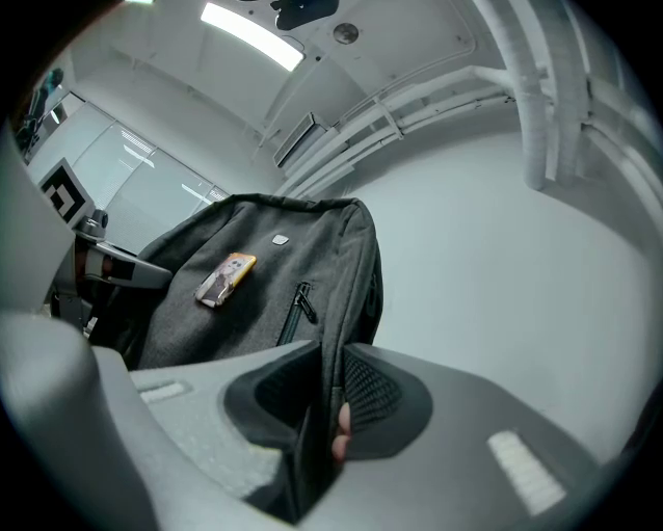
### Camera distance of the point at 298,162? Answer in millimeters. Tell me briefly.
Estimated at 1756 mm.

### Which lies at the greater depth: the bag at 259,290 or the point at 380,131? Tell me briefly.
The farther one is the point at 380,131.

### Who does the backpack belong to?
Can't tell from the photo.

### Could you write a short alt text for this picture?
A fisheye view of a gripper in front of a dark grey backpack in a white room with pipes overhead.

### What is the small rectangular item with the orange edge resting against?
It is resting against the front of the dark grey backpack.

